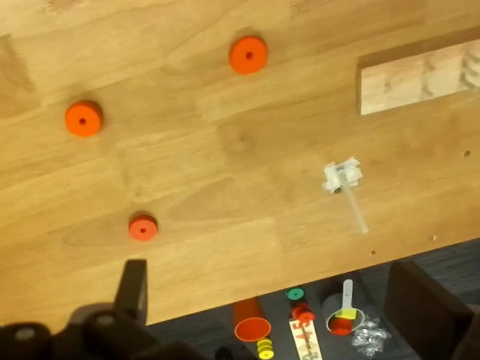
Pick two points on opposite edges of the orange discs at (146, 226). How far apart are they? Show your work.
Real size ≈ 3.8 cm
Endpoints: (128, 226), (158, 226)
Size in pixels = 158 − 128 = 30 px
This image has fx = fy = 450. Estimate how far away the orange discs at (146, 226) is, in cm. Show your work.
Depth = focal length × real size / size in pixels = 450 × 3.8 / 30 = 57.0 cm
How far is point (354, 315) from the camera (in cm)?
125.5
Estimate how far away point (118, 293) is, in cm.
13.1
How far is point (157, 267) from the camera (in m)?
0.630
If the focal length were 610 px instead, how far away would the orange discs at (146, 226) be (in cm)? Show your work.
Depth = focal length × real size / size in pixels = 610 × 3.8 / 30 = 77.3 cm
